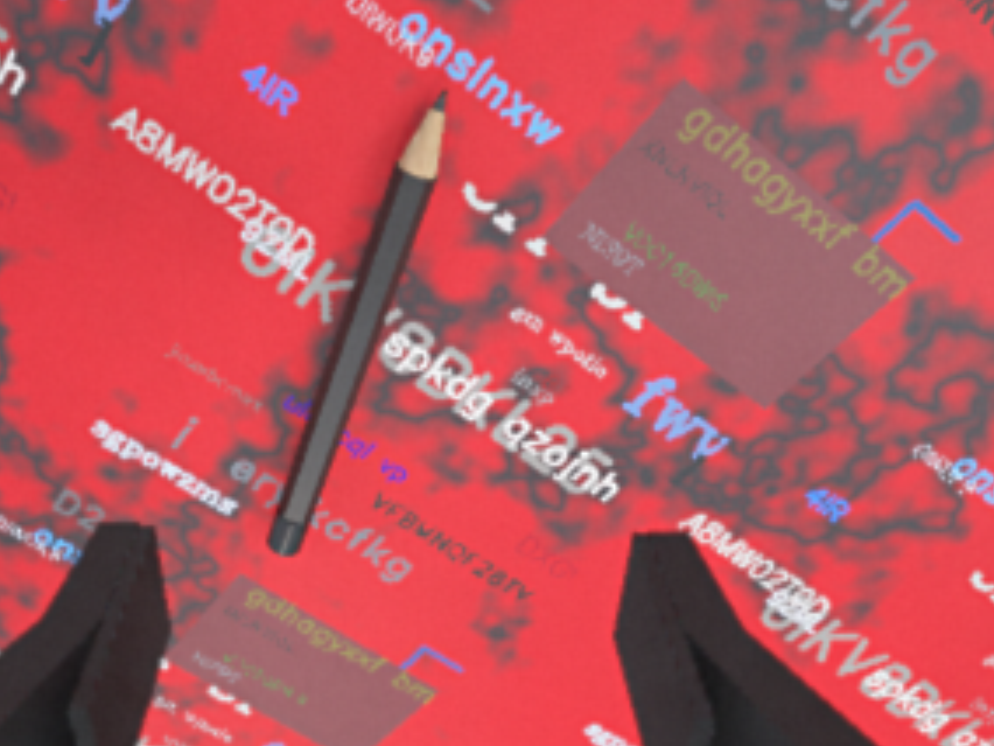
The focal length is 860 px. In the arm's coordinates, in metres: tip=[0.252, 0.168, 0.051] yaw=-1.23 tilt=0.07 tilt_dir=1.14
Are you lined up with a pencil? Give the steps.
Pencil: at (358, 330)
Where the gripper would land: (416, 305)
Offset right in the picture ≈ -0.014 m
Offset up in the picture ≈ -0.003 m
Picture right, in the arm's axes = (cos(yaw), sin(yaw)) = (cos(-1.23), sin(-1.23)) = (0.334, -0.942)
Picture up, in the arm's axes = (-sin(yaw), cos(yaw)) = (0.942, 0.334)
Move = offset right × picture right + offset up × picture up = -0.014 × (0.334, -0.942) + (-0.003) × (0.942, 0.334) = (-0.008, 0.012) m
New position = tip + move = (0.252, 0.168) + (-0.008, 0.012) = (0.244, 0.180) m
Length of the move = √((-0.008)² + 0.012²) = 0.014 m
Lined up (within 0.02 m)? 0.014 < 0.02, so yes
